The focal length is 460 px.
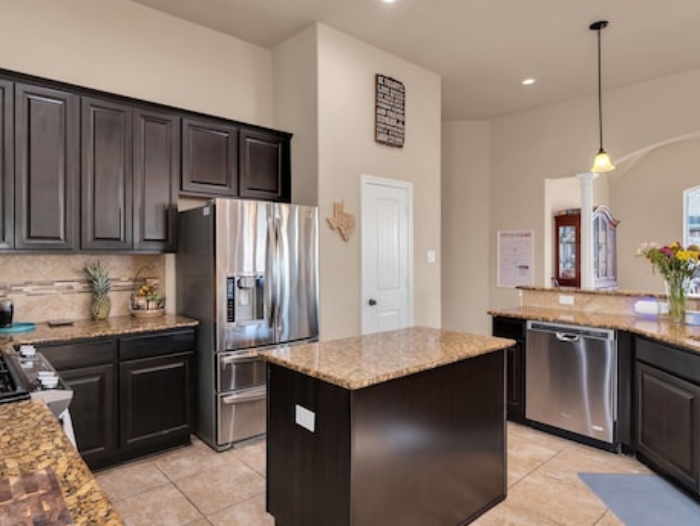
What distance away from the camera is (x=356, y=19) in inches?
150

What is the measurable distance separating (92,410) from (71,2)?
286 centimetres

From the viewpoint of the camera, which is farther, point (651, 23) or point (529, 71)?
point (529, 71)

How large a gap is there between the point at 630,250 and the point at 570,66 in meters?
5.28

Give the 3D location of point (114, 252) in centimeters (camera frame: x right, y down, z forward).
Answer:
(-166, -7, 315)

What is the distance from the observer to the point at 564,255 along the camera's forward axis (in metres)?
6.68

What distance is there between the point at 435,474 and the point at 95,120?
9.93 ft

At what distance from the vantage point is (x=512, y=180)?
20.7ft

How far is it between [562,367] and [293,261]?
219 cm

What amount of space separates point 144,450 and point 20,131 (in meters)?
2.20

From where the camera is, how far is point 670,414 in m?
2.86

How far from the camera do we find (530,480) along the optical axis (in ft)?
9.58

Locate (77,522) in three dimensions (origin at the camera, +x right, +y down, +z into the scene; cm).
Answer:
(-47, 44, 76)

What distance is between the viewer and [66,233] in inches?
115

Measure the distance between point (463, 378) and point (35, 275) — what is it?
116 inches

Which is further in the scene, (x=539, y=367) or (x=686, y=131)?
(x=686, y=131)

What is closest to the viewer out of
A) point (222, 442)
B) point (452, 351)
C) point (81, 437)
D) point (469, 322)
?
point (452, 351)

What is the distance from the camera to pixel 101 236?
308 centimetres

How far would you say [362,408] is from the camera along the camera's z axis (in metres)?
1.86

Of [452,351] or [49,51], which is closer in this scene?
[452,351]

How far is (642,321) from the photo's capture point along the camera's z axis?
3527mm

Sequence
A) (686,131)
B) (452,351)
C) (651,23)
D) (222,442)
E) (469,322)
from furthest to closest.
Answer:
(469,322) > (686,131) > (651,23) > (222,442) > (452,351)

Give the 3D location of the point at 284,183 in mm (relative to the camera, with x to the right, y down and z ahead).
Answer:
(-598, -714, 4107)
